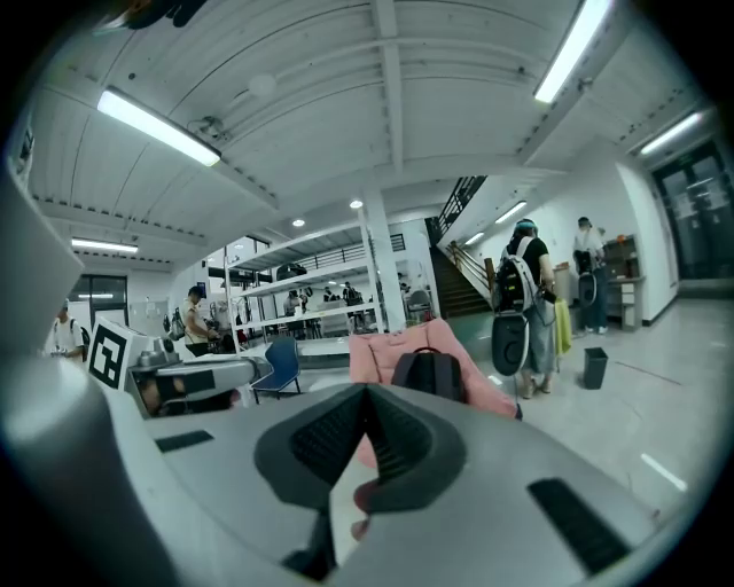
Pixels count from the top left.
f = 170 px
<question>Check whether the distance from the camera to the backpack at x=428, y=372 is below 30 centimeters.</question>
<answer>nope</answer>
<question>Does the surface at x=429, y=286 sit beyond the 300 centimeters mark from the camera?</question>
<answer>yep</answer>
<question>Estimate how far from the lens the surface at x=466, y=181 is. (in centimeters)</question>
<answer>397.4 centimeters</answer>
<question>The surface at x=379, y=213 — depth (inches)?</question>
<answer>85.0 inches</answer>
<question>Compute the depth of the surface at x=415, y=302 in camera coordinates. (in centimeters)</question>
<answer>343.0 centimeters</answer>
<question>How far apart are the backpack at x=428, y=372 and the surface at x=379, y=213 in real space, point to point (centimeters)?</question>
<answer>203.2 centimeters</answer>
